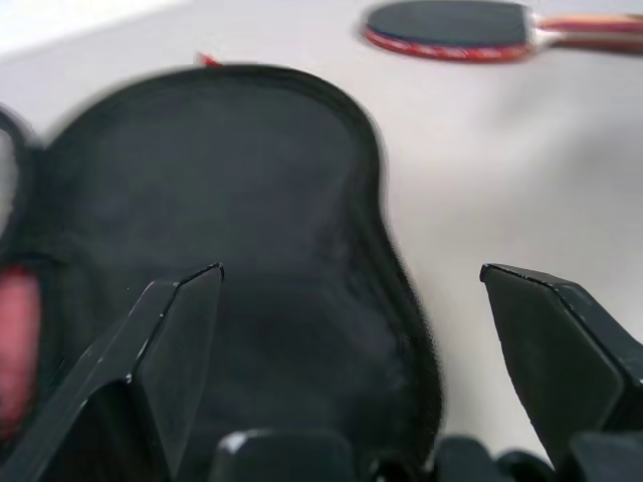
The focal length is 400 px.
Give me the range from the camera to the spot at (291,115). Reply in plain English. The distance between the lens and the spot at (291,115) is 24.3 cm.
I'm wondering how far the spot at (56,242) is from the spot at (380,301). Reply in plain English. The segment joining the spot at (380,301) and the spot at (56,242) has a length of 14.7 cm.
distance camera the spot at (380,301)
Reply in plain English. The distance from the camera to the spot at (380,301) is 14.6 cm.
